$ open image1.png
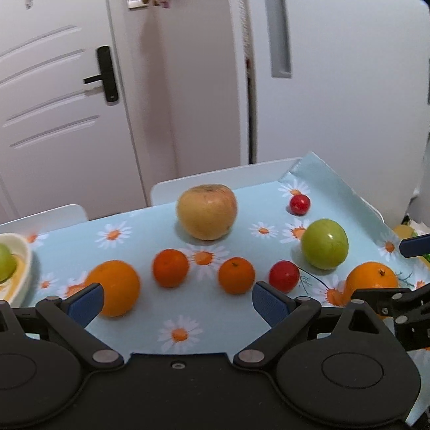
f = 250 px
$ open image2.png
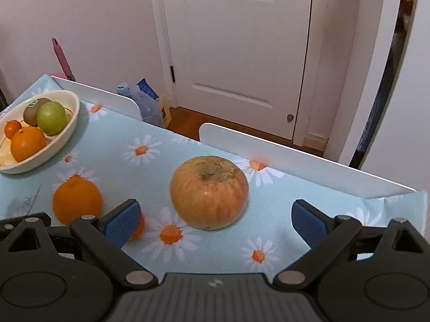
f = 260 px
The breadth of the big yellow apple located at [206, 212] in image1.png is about 7.1 centimeters.
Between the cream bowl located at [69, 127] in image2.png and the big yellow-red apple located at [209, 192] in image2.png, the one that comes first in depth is the big yellow-red apple.
